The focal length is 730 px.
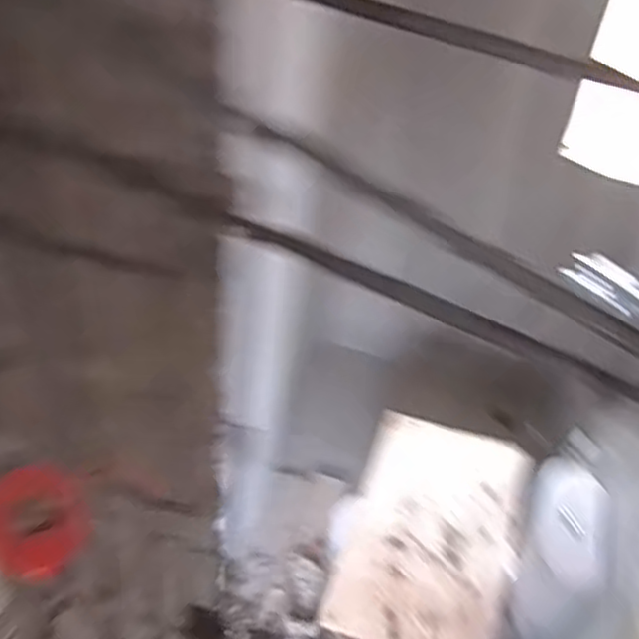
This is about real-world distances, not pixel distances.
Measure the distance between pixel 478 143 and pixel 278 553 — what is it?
6.785 ft

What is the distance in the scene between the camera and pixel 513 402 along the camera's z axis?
277.7 centimetres

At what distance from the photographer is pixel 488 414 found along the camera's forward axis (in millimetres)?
2826

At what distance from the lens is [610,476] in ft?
6.469

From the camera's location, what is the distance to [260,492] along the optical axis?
2.643m

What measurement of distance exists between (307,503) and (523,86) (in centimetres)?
216.2

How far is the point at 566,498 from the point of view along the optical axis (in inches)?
77.59

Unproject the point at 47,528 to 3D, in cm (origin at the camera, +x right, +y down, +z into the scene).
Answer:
(-19.5, 15.0, 52.2)

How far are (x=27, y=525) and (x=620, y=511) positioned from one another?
171.3 cm

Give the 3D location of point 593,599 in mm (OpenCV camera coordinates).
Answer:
(677, 691, 1763)

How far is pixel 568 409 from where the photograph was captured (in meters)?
2.669

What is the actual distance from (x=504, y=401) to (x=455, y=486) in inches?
23.96

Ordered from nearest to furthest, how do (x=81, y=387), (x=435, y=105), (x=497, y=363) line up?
(x=81, y=387), (x=435, y=105), (x=497, y=363)

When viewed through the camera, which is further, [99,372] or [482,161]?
[482,161]

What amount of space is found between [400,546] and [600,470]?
62.0 cm

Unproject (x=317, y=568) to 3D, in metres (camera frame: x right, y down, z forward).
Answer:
(-0.007, 0.861, 2.505)

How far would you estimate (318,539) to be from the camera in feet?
8.430

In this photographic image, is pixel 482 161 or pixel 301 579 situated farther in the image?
pixel 301 579

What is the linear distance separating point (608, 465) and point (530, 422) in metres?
0.777

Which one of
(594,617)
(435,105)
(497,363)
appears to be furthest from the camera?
(497,363)

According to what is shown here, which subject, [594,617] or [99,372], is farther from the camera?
[594,617]

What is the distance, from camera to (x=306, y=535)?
2.573m

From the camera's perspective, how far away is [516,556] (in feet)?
6.937
